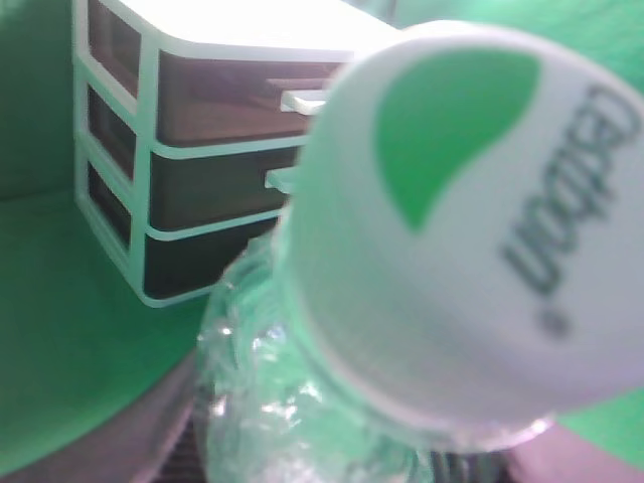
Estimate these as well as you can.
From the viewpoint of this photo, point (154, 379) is 47.4 centimetres away.
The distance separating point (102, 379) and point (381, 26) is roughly 53.5 centimetres.
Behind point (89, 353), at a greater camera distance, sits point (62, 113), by 12.1 centimetres.
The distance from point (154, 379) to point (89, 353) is 6.9 centimetres.
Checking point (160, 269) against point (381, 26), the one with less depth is point (160, 269).
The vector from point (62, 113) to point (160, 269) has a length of 24.2 centimetres.
